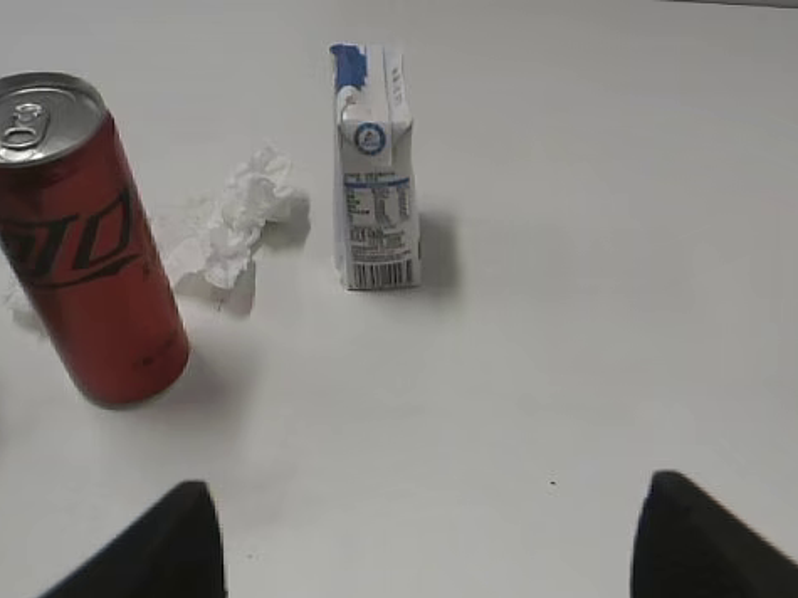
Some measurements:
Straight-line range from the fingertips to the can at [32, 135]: 23.9 centimeters.
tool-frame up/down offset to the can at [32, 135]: Up 3.0 centimeters.
